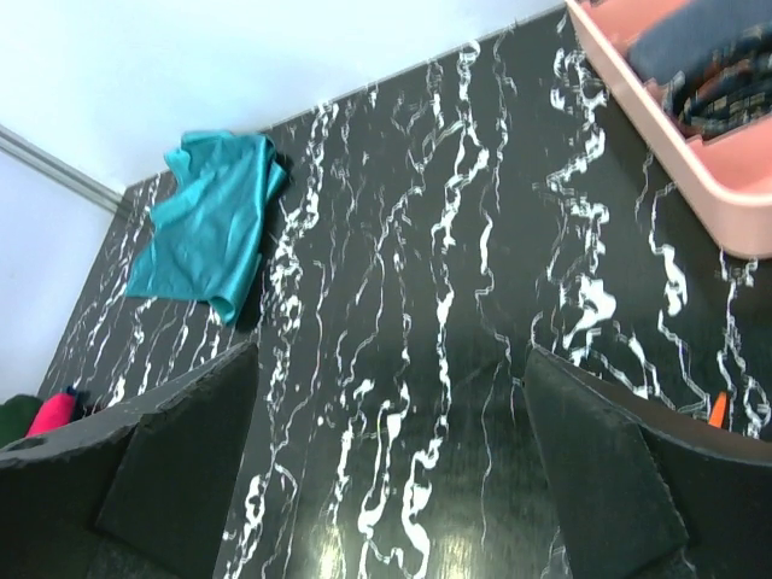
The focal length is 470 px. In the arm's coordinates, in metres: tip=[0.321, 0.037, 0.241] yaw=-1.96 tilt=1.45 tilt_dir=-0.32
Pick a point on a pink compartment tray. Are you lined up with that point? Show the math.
Pink compartment tray: at (730, 165)
Spot straight below the gripper: (559, 476)
Offset right in the picture ≈ 0.154 m
Offset up in the picture ≈ 0.167 m
Picture right, in the arm's axes = (cos(yaw), sin(yaw)) = (cos(-1.96), sin(-1.96)) = (-0.379, -0.925)
Picture up, in the arm's axes = (-sin(yaw), cos(yaw)) = (0.925, -0.379)
Move = offset right * picture right + offset up * picture up = 0.154 * (-0.379, -0.925) + 0.167 * (0.925, -0.379) = (0.096, -0.206) m
Target = tip + move = (0.321, 0.037) + (0.096, -0.206) = (0.417, -0.169) m
Length of the move = sqrt(0.096^2 + (-0.206)^2) = 0.227 m
Lined up (within 0.02 m)? 0.227 >= 0.02, so no
